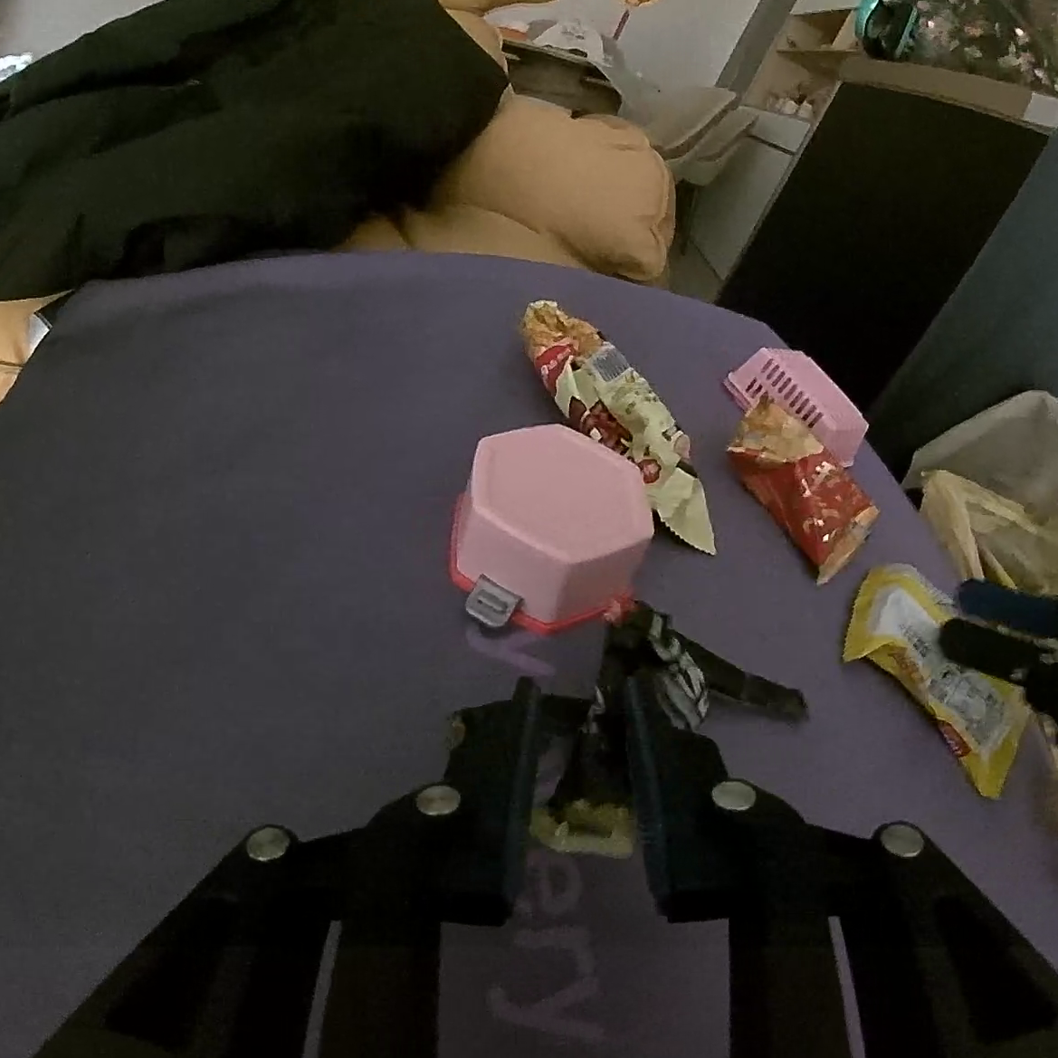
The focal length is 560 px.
A person stands in front of the camera, facing it. Which of their hands, left or right, is nearer to the slatted pink plastic basket seen at (776, 374)?
Answer:
Left
Would the horizontal pixel coordinate of the centre be smaller than that of the slatted pink plastic basket seen at (776, 374)?
Answer:
Yes
